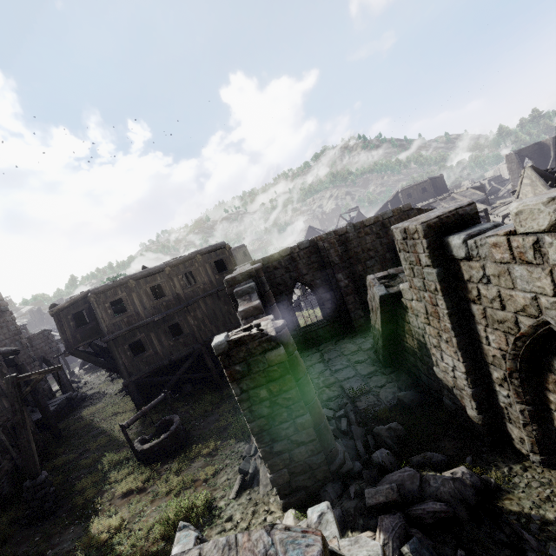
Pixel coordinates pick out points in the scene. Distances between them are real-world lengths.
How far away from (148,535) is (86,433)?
12022mm

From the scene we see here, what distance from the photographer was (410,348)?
9.59m

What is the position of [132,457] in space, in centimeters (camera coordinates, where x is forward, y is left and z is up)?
(1197, 626, -772)

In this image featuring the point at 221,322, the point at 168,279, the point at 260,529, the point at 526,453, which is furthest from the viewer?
the point at 221,322

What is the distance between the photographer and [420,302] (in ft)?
23.3

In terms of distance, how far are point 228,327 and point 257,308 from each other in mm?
10884

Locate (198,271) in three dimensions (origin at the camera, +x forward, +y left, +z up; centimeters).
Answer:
(1908, 546, 45)

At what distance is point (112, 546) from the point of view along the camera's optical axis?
7.09 metres

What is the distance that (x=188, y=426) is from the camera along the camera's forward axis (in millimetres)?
13867

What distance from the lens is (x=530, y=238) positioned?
405 centimetres

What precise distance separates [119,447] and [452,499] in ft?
46.0

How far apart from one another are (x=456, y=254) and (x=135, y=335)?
17227 mm

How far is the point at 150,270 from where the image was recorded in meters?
17.7

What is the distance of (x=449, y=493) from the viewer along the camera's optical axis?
5027mm

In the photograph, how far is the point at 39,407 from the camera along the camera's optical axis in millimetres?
15477

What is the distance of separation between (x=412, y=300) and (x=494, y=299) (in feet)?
9.92

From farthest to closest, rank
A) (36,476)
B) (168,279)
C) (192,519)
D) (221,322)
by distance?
1. (221,322)
2. (168,279)
3. (36,476)
4. (192,519)

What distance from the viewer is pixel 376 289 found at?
9.30 m

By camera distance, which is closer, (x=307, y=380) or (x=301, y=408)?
(x=301, y=408)

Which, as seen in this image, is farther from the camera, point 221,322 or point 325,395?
point 221,322

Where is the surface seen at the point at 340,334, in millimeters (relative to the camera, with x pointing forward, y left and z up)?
(16812, -3757, -3389)

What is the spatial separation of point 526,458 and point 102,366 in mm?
20592

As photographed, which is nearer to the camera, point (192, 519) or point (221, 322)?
point (192, 519)
